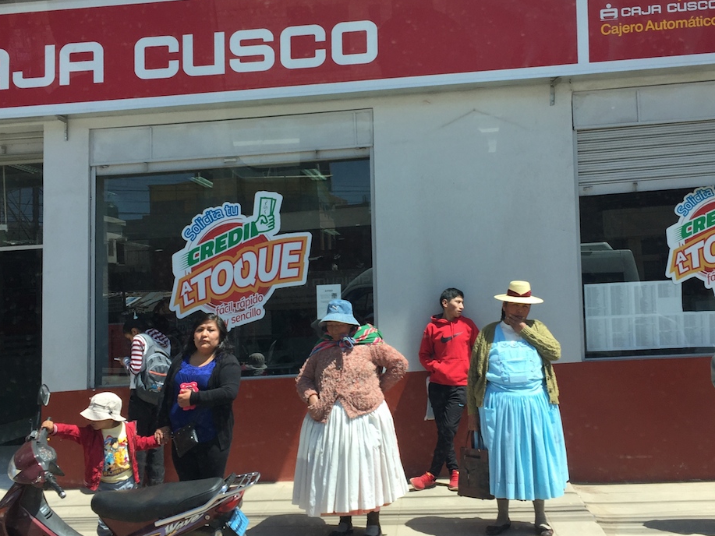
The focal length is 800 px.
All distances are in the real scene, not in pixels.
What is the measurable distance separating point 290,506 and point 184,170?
10.4 ft

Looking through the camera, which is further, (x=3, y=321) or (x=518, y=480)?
(x=3, y=321)

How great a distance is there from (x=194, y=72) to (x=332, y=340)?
3.18 meters

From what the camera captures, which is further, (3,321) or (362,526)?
(3,321)

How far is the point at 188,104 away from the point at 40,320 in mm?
2995

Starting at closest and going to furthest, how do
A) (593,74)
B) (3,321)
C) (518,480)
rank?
(518,480) → (593,74) → (3,321)

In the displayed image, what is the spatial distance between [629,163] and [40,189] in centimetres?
575

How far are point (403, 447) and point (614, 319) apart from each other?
2.15 metres

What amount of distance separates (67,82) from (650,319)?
563cm

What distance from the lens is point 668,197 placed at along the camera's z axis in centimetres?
704

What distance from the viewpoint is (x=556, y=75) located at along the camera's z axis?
22.4ft

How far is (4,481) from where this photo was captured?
763 cm

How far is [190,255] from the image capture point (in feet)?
24.4

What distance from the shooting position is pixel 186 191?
7492mm

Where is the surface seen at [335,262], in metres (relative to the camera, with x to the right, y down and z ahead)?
(-0.20, -0.05, 7.26)

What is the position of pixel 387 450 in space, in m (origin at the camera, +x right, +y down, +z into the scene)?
(0.19, 1.18, 5.22)

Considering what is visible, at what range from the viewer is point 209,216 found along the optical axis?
293 inches

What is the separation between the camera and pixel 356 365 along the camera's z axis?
5.22 m

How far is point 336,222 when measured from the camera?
7279mm

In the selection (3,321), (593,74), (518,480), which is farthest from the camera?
(3,321)

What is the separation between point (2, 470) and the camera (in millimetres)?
8044

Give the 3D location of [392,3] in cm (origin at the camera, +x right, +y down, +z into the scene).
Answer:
(31, -234, 703)
